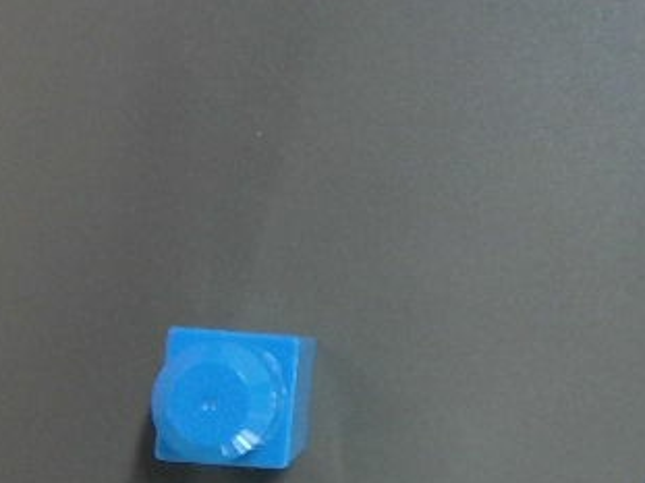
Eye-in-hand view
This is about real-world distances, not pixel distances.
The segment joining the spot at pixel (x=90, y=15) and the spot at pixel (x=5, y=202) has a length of 5.8 cm.
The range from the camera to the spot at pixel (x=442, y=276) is 26.7 cm.
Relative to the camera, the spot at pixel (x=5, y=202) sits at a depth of 28.0 cm.
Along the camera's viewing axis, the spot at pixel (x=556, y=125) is 26.9 cm out.
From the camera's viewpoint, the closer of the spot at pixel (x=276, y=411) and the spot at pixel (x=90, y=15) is the spot at pixel (x=276, y=411).
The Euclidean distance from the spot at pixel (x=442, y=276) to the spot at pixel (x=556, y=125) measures 5.4 cm.
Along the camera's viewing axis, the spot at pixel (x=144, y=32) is 28.2 cm out.
